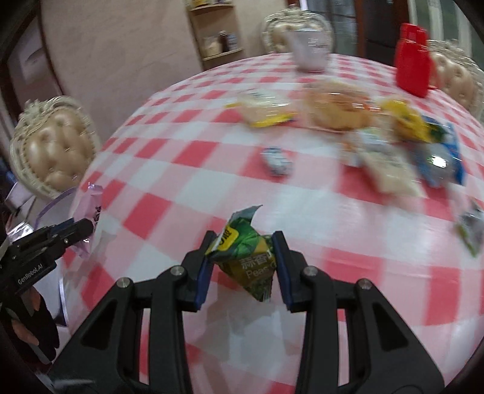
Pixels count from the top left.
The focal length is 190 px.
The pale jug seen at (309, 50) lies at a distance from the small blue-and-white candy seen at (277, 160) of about 42.7 centimeters.
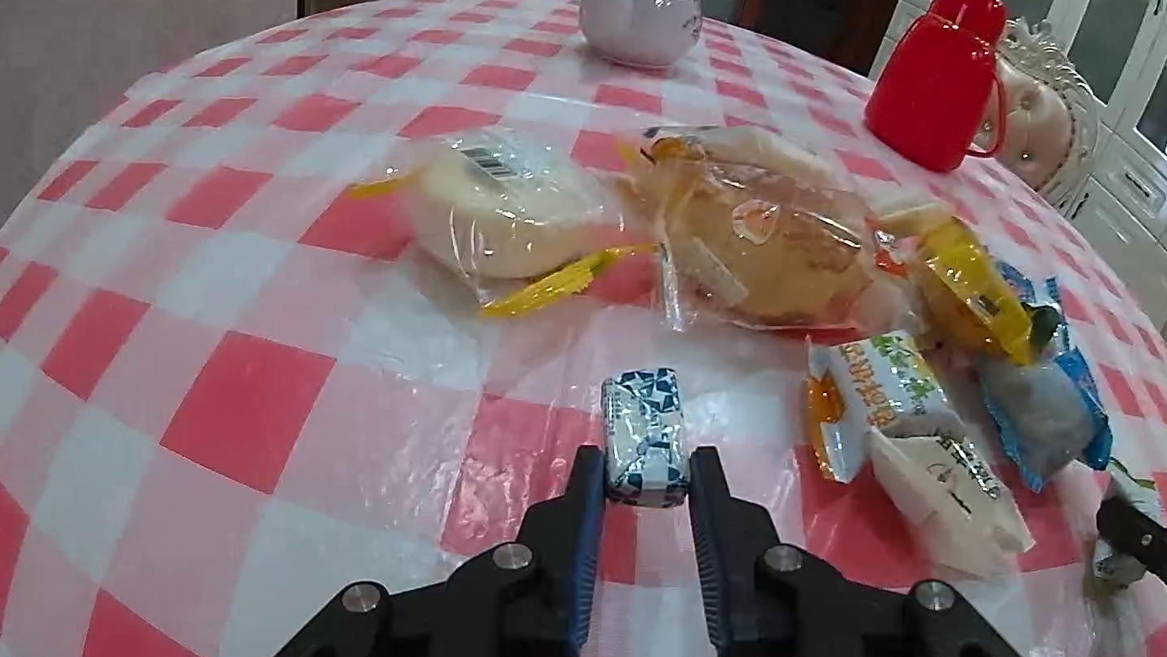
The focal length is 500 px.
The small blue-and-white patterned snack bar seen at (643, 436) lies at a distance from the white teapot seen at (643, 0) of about 41.5 centimeters.
